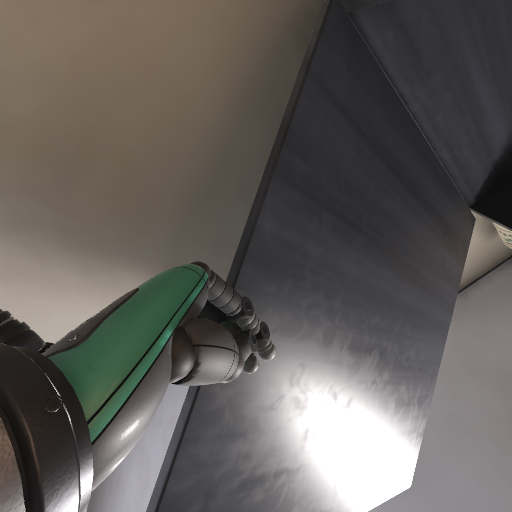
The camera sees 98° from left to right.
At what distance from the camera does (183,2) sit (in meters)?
0.240

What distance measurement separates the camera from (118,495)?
116.75 inches

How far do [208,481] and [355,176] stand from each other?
0.360 metres

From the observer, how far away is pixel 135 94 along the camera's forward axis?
0.911 ft

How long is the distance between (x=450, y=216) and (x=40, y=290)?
0.819m

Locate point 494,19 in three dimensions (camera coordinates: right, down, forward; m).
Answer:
(0.327, -0.324, 0.305)

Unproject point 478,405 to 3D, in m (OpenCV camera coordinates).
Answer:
(0.759, 0.510, 0.759)

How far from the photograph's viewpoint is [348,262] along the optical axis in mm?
289

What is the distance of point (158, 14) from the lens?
0.791 ft

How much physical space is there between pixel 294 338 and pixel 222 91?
0.328 meters

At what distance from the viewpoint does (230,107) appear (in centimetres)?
31.1

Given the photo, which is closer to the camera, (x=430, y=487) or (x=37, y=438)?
(x=37, y=438)

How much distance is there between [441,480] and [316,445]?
0.911 m

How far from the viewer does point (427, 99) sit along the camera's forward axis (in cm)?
35.2

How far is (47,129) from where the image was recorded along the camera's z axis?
27.8cm

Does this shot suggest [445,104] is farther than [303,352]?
Yes

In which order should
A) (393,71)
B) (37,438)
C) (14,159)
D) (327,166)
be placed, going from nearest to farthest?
(37,438) < (327,166) < (14,159) < (393,71)

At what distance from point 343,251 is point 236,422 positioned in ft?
0.728

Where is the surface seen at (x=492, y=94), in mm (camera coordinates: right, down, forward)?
(397, -271, 374)

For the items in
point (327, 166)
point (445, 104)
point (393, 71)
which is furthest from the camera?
point (445, 104)

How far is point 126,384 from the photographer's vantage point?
2.57 inches

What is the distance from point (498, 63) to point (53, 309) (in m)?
0.896

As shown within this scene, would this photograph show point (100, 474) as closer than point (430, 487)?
Yes
